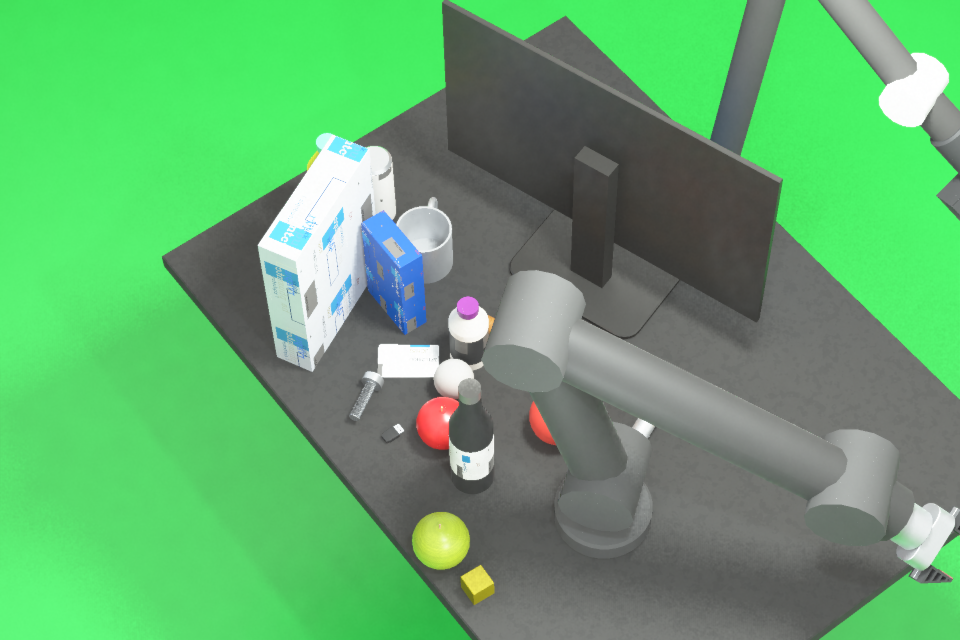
The mug at pixel [430, 238] is at a depth of 3.2 metres.
The distance from the camera to the card at pixel [408, 360] comes out to 3.1 metres.
Comparing the bottle at pixel [468, 332] and the surface at [546, 275], the smaller distance from the camera belongs to the surface at [546, 275].
In the comparison between the monitor at pixel [607, 180] and the surface at [645, 49], the closer to the camera is the monitor at pixel [607, 180].
In camera coordinates, the surface at [287, 236] has a depth of 2.9 metres.
